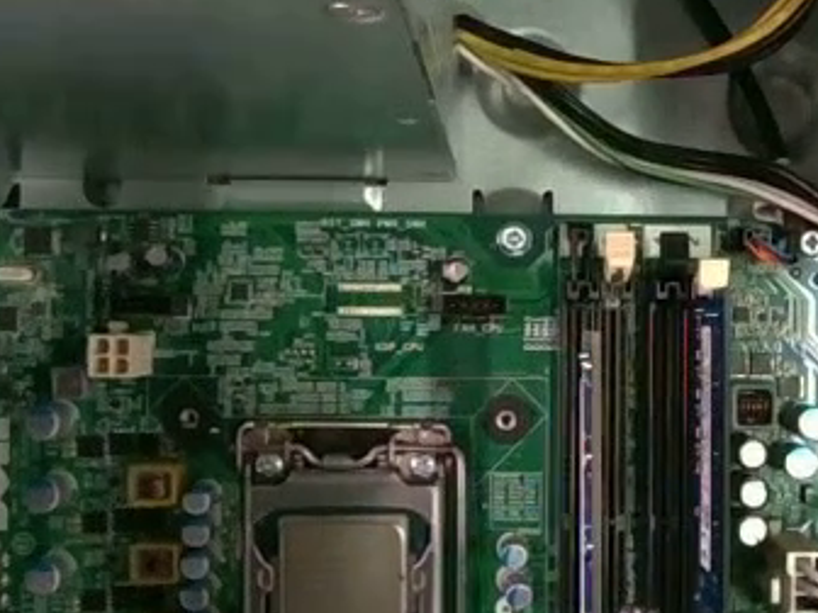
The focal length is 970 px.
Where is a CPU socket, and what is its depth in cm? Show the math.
Position in the image: (344, 497)
Edges: (249, 570), (449, 570)
Span in the image = 449 - 249 = 200 px
True span ~ 4.6 cm
Depth = focal length * true span / span in the image = 970 * 4.6 / 200 = 22.3 cm
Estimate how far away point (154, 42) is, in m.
0.12
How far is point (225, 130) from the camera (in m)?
0.18
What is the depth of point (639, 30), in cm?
24.6
